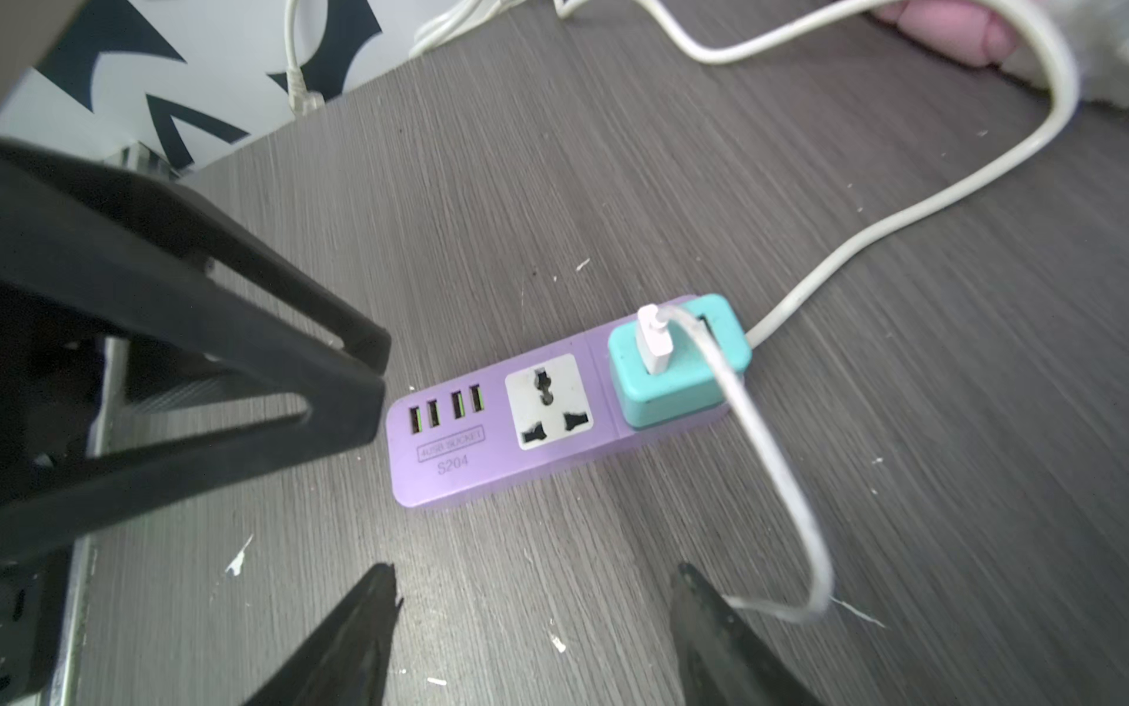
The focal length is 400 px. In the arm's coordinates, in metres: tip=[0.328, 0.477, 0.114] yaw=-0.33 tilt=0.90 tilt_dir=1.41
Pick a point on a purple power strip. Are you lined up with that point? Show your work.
Purple power strip: pixel (460, 459)
Spot straight below the gripper: (589, 565)
Error right in the image ≈ -0.052 m
Error up in the image ≈ 0.039 m
Image right, in the arm's axes = (cos(yaw), sin(yaw)) = (cos(-0.33), sin(-0.33)) = (0.946, -0.324)
Image up, in the arm's axes = (-sin(yaw), cos(yaw)) = (0.324, 0.946)
Move = error right × image right + error up × image up = -0.052 × (0.946, -0.324) + 0.039 × (0.324, 0.946) = (-0.037, 0.054) m
Target = tip + move = (0.328, 0.477) + (-0.037, 0.054) = (0.291, 0.531) m
Length of the move = √((-0.037)² + 0.054²) = 0.065 m
Lined up (within 0.02 m)? 0.065 ≥ 0.02, so no
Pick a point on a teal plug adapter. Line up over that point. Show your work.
Teal plug adapter: pixel (664, 395)
Spot straight below the gripper: (589, 565)
Error right in the image ≈ 0.033 m
Error up in the image ≈ 0.047 m
Image right, in the arm's axes = (cos(yaw), sin(yaw)) = (cos(-0.33), sin(-0.33)) = (0.946, -0.324)
Image up, in the arm's axes = (-sin(yaw), cos(yaw)) = (0.324, 0.946)
Move = error right × image right + error up × image up = 0.033 × (0.946, -0.324) + 0.047 × (0.324, 0.946) = (0.046, 0.034) m
Target = tip + move = (0.328, 0.477) + (0.046, 0.034) = (0.374, 0.511) m
Length of the move = √(0.046² + 0.034²) = 0.057 m
Lined up before moving (within 0.02 m)? 0.057 ≥ 0.02, so no
